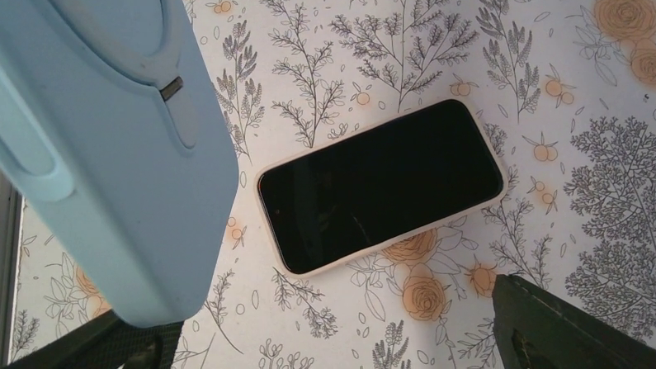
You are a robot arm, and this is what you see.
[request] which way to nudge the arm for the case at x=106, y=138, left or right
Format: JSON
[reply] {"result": "left"}
